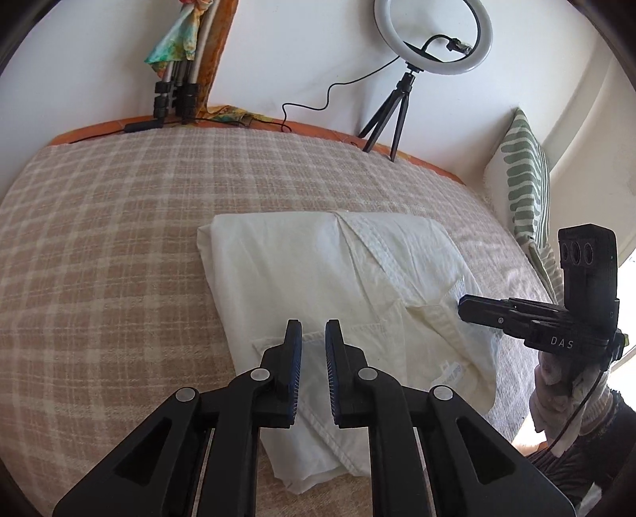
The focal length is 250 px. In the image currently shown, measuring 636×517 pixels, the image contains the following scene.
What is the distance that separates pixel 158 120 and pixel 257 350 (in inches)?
15.18

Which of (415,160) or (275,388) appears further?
(415,160)

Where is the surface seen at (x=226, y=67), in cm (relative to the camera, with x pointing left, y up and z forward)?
(14.9, 33.8, 29.9)

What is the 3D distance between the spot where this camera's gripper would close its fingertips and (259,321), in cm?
3.2

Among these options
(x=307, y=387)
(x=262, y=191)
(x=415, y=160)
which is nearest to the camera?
(x=307, y=387)

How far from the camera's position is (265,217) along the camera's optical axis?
187 millimetres

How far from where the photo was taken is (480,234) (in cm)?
44.5

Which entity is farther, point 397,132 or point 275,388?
point 397,132

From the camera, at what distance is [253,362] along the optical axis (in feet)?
0.404

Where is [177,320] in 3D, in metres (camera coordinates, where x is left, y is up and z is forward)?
(0.093, -0.040, 0.146)

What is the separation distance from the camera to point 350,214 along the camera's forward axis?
0.222m

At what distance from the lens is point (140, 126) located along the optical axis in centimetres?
26.2

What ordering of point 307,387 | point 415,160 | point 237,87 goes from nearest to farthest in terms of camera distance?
point 307,387 < point 237,87 < point 415,160

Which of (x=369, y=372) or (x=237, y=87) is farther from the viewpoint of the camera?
(x=237, y=87)

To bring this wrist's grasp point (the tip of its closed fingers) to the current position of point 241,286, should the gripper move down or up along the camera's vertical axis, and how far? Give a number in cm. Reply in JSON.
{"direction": "up", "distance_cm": 2.0}

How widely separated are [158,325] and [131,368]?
0.037 m

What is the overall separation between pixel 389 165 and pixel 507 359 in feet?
1.338

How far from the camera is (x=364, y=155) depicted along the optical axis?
1.417 ft

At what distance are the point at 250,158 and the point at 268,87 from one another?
20.2 cm

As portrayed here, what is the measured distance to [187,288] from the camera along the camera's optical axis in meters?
0.163

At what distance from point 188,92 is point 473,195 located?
807mm

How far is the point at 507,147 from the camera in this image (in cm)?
58.7

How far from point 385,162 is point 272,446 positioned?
1.627ft

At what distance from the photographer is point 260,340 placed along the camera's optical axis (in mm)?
132

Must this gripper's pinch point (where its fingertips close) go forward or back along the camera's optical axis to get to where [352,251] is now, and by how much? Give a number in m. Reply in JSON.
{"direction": "forward", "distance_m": 0.065}

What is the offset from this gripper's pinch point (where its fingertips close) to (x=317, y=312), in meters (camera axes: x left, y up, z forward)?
(-0.003, 0.003, 0.024)

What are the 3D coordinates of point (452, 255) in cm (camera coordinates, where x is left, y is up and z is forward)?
(-15.4, 0.8, 23.9)
